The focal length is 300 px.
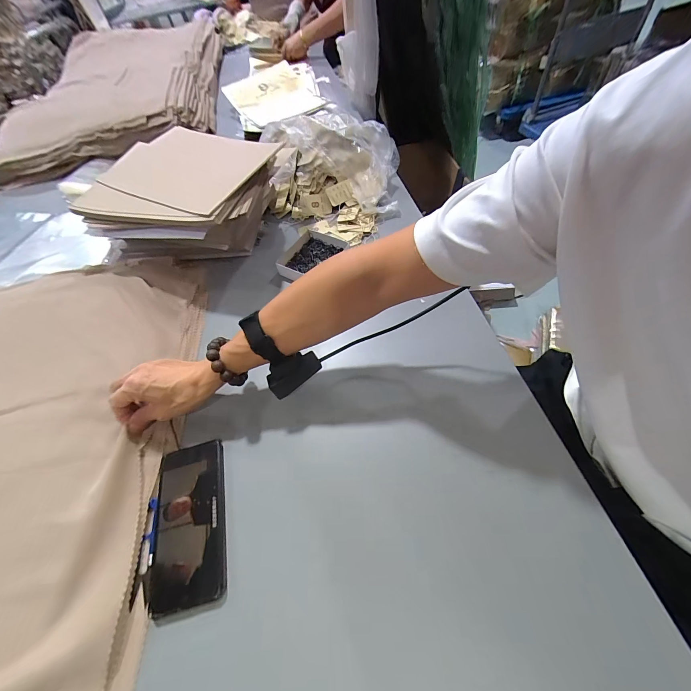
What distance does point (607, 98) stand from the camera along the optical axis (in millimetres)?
182

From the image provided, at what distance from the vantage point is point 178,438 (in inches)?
15.98

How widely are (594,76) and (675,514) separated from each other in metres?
2.326

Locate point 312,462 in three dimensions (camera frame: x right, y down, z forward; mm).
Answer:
(-43, 153, 394)

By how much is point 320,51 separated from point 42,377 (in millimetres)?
1461

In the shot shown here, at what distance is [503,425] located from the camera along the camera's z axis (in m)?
0.375

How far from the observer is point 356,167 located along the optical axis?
641 millimetres

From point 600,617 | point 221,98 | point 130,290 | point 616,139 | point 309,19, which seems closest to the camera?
point 616,139

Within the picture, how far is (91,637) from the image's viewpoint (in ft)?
0.920

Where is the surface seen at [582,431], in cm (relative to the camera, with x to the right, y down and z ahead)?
(34.3, 12.4, 43.3)

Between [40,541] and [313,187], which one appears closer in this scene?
[40,541]

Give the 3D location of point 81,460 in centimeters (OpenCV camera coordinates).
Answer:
(-32.0, 14.0, 36.4)

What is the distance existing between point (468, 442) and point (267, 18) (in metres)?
2.043

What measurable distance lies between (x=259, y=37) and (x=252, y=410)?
2.009 metres

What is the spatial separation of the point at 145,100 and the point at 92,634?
4.026 ft

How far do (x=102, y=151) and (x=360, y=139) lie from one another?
809mm

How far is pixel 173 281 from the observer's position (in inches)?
21.80

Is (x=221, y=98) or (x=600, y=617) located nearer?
(x=600, y=617)

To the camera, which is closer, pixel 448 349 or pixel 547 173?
pixel 547 173

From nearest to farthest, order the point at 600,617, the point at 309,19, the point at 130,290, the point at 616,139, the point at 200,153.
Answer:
the point at 616,139
the point at 600,617
the point at 130,290
the point at 200,153
the point at 309,19

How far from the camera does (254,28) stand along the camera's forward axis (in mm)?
1475

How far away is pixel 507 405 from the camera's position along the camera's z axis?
382 millimetres

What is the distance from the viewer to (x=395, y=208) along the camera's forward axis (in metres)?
0.609
